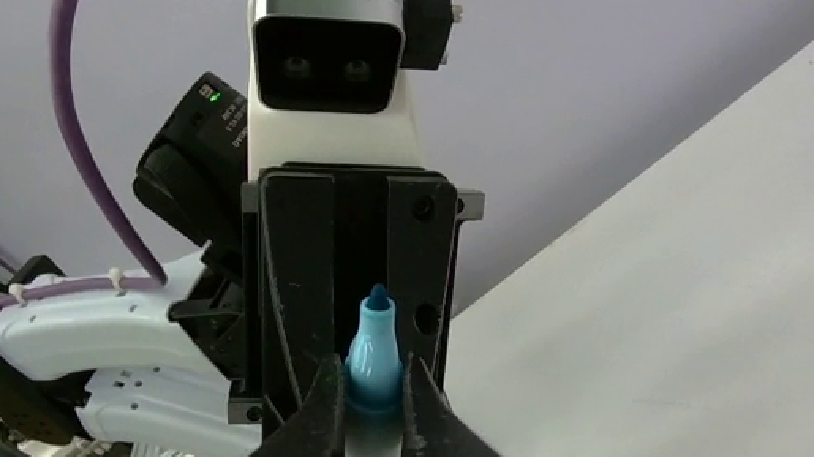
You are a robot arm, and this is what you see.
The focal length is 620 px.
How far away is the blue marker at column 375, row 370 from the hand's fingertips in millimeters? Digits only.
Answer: 16
